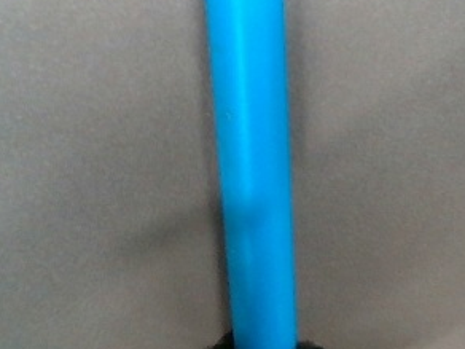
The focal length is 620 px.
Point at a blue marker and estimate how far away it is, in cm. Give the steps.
Position in the image: (250, 188)
Opposite edges: (220, 199), (292, 195)
Size in pixels = √((292 − 220)² + (199 − 195)²) = 72 px
True size ≈ 1.5 cm
Distance = focal length × true size ÷ size in pixels = 620 × 1.5 ÷ 72 = 12.9 cm
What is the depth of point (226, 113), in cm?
12.5
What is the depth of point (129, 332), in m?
0.152
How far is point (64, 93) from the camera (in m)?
0.132
